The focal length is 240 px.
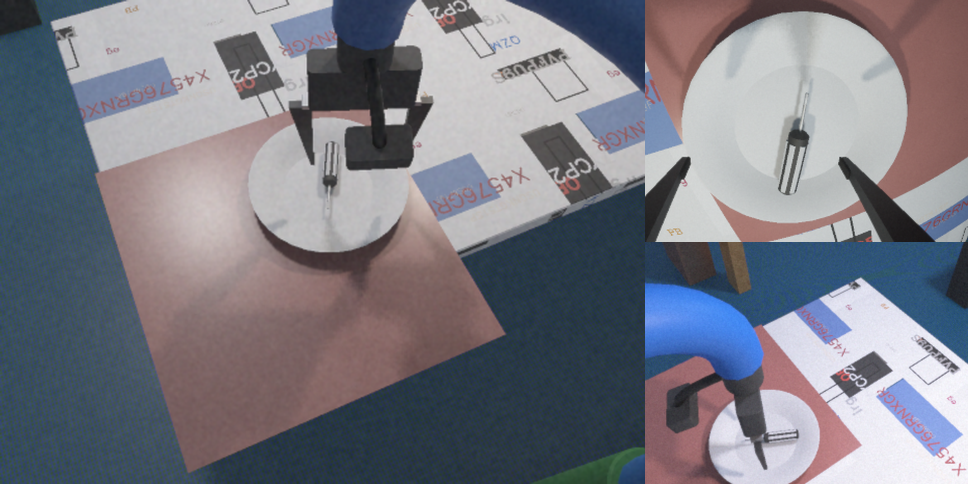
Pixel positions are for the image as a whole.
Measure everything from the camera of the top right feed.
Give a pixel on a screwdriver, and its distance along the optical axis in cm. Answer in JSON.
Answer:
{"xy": [794, 157], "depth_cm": 21.9}

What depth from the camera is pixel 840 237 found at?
1.038 feet

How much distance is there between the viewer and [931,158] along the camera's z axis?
0.29m

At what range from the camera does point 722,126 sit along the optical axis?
8.41 inches

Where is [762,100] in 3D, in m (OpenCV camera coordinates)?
(-0.039, -0.019, 0.216)

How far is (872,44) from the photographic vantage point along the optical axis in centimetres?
19.7

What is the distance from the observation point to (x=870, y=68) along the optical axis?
0.21 metres

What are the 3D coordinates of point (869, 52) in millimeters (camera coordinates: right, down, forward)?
(57, -58, 202)

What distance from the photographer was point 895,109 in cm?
22.9

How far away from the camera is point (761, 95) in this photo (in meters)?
0.21

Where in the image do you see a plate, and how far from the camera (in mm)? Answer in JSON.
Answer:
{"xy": [767, 105], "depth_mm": 218}

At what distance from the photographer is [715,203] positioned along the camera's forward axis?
0.26 meters
